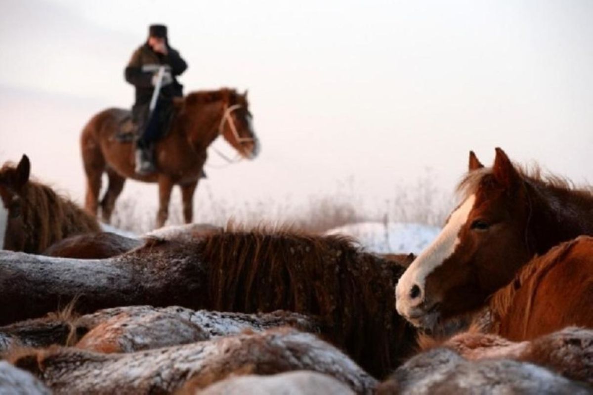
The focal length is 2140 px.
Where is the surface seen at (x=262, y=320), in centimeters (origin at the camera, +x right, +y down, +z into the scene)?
(-11, 42, 722)

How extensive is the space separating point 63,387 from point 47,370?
7.1 inches

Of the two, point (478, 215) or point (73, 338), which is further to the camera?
point (478, 215)

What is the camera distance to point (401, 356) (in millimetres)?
8754

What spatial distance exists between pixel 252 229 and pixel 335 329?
115cm

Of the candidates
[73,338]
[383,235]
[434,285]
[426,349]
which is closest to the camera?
[426,349]

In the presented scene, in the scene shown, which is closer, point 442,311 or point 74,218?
point 442,311

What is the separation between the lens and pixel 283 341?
4.33 meters

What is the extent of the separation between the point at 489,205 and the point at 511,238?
0.17 metres

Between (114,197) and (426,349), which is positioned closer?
(426,349)

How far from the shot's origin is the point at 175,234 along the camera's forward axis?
11414 millimetres

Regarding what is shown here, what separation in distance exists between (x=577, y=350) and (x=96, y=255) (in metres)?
7.58

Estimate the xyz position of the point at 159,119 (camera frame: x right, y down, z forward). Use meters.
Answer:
(-2.02, -1.16, 31.70)

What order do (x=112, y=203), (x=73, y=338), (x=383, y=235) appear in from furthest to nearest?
(x=112, y=203)
(x=383, y=235)
(x=73, y=338)

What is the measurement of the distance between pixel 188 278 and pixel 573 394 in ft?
17.9

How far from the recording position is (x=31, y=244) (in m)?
14.3

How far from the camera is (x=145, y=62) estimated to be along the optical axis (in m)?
30.8

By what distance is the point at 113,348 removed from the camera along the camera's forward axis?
18.4 feet

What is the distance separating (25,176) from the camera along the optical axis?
14.4 meters

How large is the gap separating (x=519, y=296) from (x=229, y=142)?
961 inches

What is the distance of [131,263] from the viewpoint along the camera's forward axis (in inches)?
371

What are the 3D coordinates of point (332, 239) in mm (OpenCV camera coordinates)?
(163, 189, 9626)

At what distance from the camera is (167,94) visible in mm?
31926
